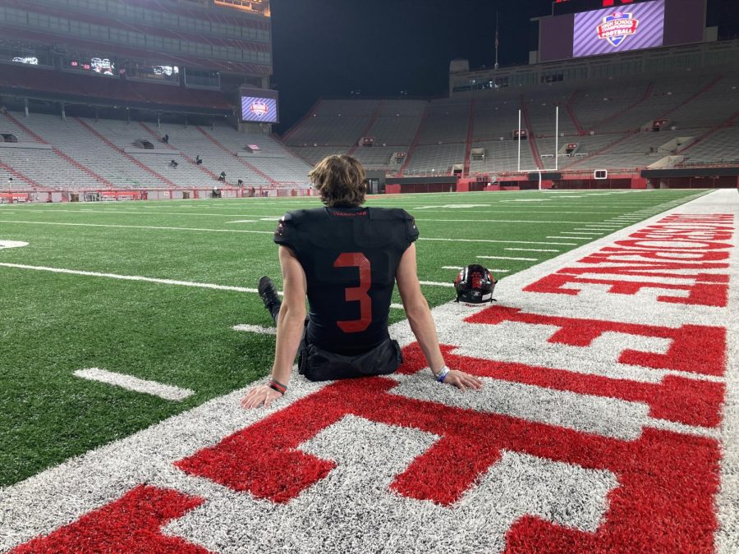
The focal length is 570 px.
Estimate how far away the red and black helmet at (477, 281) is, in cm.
417.2
